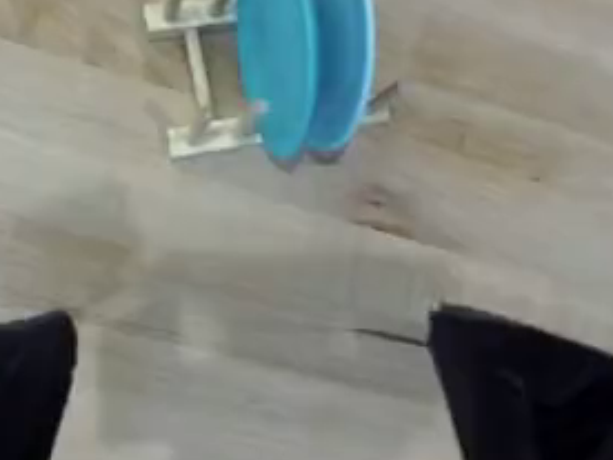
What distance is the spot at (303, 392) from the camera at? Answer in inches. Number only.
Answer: 18.1
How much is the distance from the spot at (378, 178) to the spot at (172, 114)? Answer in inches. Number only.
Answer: 4.9
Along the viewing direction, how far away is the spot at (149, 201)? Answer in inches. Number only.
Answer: 17.6
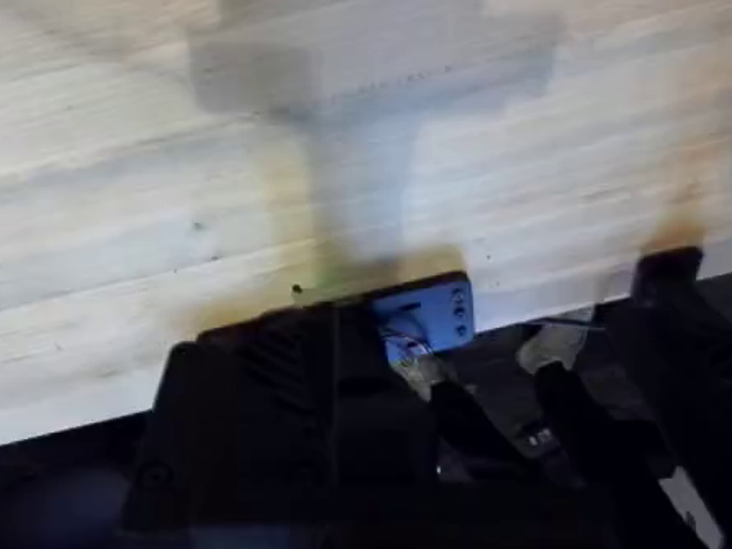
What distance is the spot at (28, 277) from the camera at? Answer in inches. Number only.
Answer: 14.4
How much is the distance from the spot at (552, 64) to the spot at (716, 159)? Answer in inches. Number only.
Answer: 5.8
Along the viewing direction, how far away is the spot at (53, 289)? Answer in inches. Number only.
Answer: 14.8
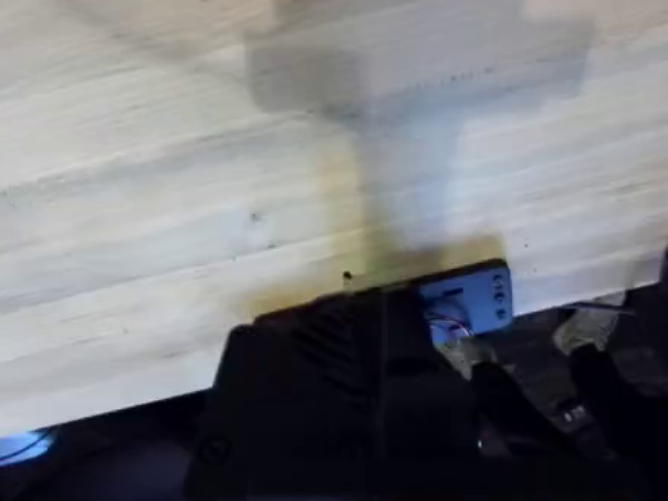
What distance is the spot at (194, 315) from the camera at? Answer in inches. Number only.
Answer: 16.9
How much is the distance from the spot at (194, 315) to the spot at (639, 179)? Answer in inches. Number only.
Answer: 13.3
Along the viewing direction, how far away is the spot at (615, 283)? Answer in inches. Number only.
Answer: 17.3
